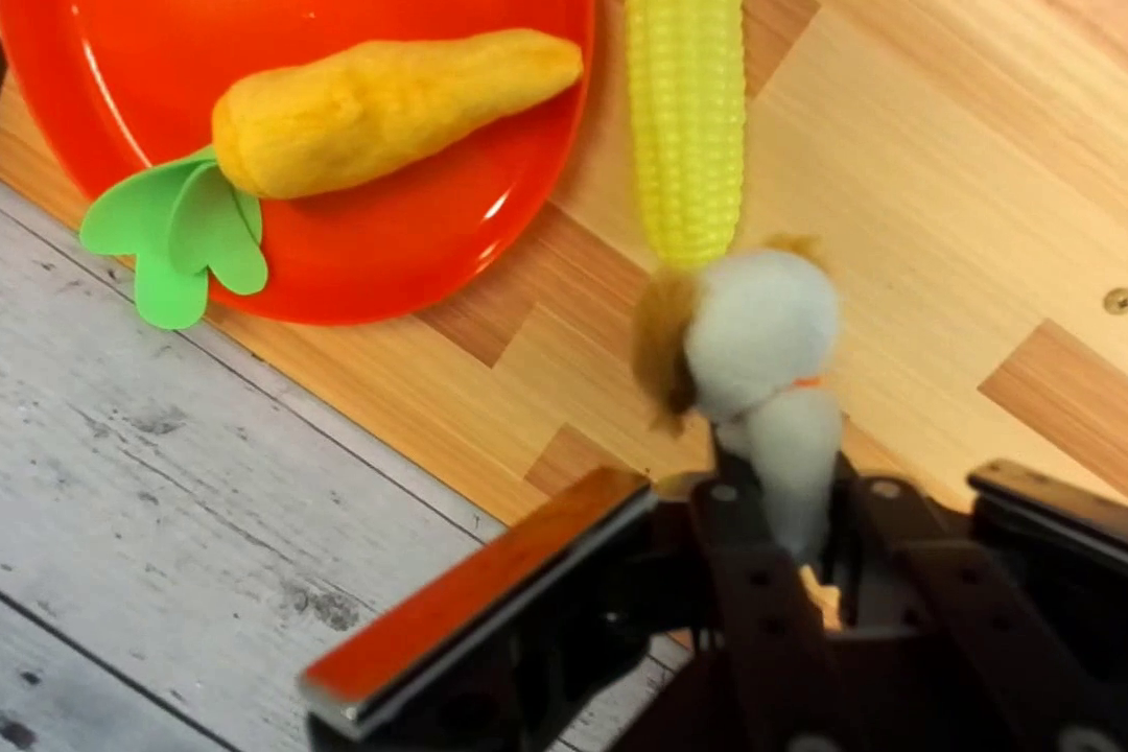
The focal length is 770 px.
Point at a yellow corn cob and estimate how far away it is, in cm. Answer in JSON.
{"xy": [685, 32], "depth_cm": 20.9}
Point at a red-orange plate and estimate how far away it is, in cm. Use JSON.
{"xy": [127, 64], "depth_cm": 25.8}
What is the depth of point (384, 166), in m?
0.223
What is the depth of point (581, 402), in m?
0.269
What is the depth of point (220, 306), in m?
0.277
